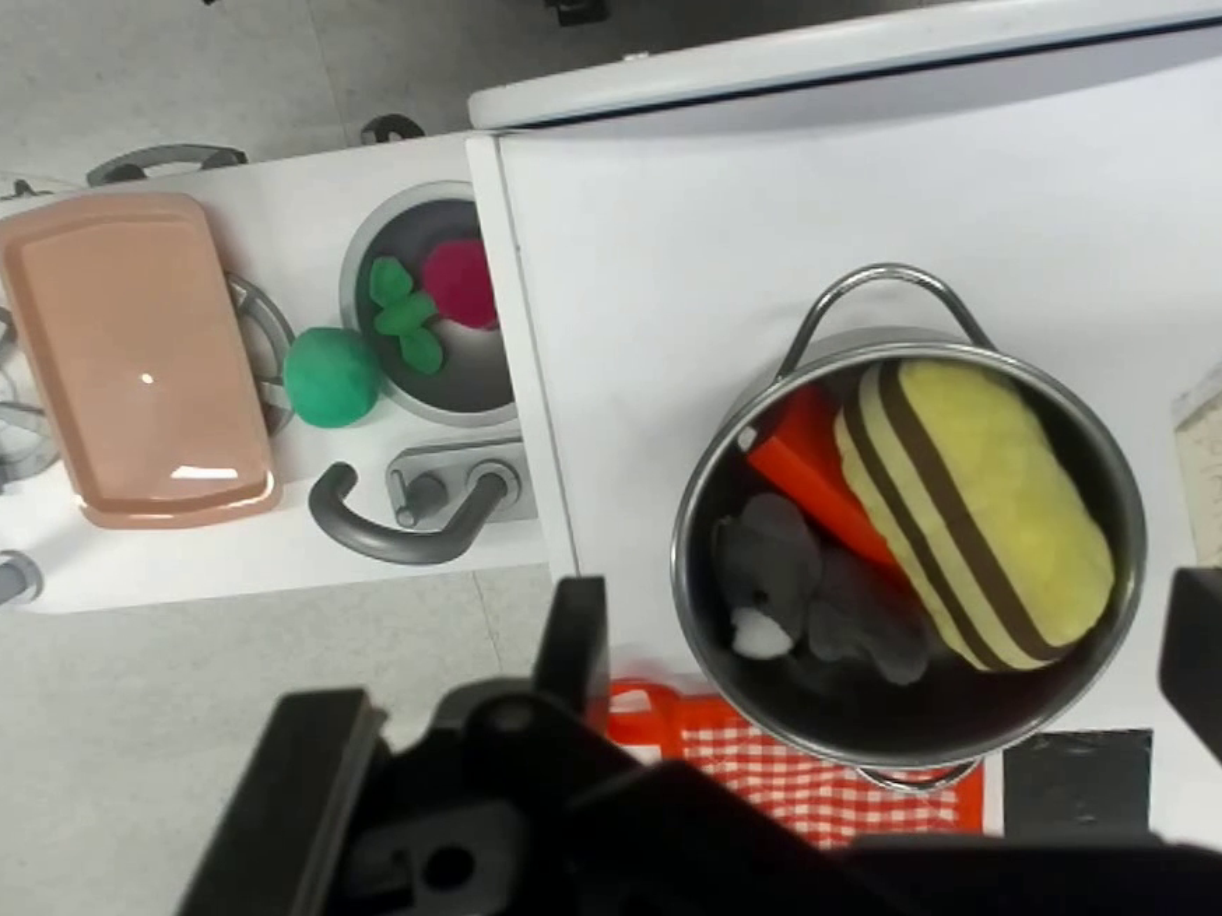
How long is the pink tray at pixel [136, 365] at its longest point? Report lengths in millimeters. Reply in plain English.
The true length of the pink tray at pixel [136, 365], not its pixel size, is 221 millimeters.

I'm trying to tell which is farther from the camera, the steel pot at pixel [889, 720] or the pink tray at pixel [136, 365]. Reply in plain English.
Between the steel pot at pixel [889, 720] and the pink tray at pixel [136, 365], the object deeper in the scene is the pink tray.

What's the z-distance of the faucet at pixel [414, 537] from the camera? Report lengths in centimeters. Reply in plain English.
Relative to the camera, the faucet at pixel [414, 537] sits at a depth of 57.9 centimeters.

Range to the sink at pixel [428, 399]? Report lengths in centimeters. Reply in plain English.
The sink at pixel [428, 399] has a depth from the camera of 70.0 centimeters.

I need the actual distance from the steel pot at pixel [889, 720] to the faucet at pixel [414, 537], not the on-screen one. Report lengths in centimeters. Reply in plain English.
The real-world distance between the steel pot at pixel [889, 720] and the faucet at pixel [414, 537] is approximately 36.1 centimeters.

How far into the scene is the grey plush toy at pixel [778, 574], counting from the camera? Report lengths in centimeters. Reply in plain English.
In camera coordinates, the grey plush toy at pixel [778, 574] has a depth of 29.3 centimeters.

